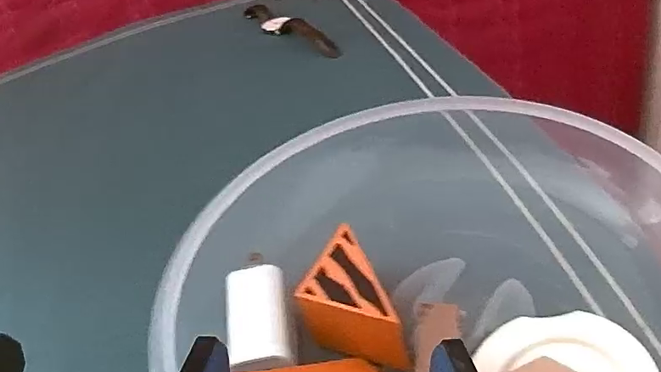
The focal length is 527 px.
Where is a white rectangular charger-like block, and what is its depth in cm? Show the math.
Location: (257, 316)
Opposite edges: (225, 323), (289, 312)
Apparent size = sqrt((289 - 225)^2 + (323 - 312)^2) = 65 px
True size: about 2.3 cm
Distance from the camera = focal length * true size / apparent size = 527 * 2.3 / 65 = 18.6 cm
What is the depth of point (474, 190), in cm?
25.8
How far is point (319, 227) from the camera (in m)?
0.250
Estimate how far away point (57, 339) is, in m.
0.227
